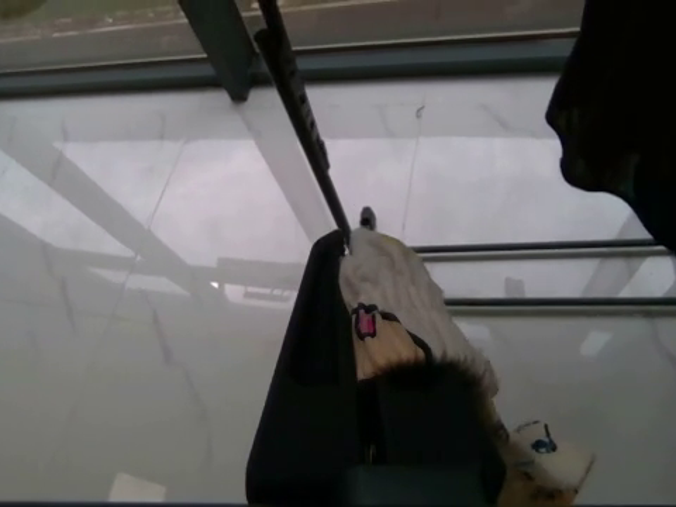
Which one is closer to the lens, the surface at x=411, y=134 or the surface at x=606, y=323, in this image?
The surface at x=606, y=323 is closest.
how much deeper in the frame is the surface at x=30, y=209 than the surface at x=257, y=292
Roughly 0.29 m farther from the camera.
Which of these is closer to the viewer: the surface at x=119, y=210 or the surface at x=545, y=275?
The surface at x=545, y=275, I think.
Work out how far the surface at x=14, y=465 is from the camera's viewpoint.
Roughly 1.10 m.
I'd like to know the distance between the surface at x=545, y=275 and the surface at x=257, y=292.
Just about 0.72 m.
